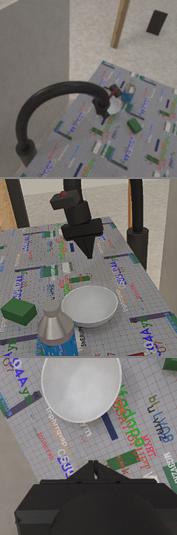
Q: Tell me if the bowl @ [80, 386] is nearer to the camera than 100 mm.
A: nope
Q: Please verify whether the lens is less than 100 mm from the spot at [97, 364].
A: nope
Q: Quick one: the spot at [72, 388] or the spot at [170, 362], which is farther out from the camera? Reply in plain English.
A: The spot at [72, 388] is deeper.
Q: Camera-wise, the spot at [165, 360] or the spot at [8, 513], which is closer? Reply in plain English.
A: That's the spot at [165, 360].
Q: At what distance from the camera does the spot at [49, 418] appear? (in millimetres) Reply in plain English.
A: Its depth is about 274 mm.
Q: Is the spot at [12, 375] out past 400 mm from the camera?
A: nope
